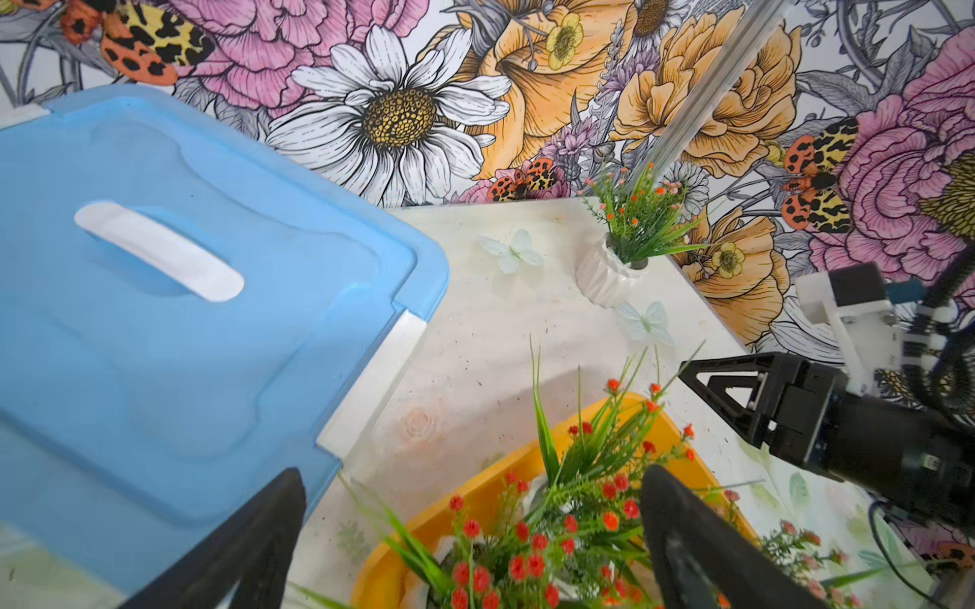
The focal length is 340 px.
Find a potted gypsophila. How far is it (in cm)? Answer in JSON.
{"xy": [638, 206], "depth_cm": 48.3}
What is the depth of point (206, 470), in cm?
16.2
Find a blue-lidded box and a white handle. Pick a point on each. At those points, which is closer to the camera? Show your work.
Blue-lidded box: pixel (215, 371), depth ≈ 18.7 cm
White handle: pixel (113, 223), depth ≈ 21.6 cm
Comparison: 18.7 < 21.6
Answer: blue-lidded box
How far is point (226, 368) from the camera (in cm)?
19.0
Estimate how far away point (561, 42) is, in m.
0.486
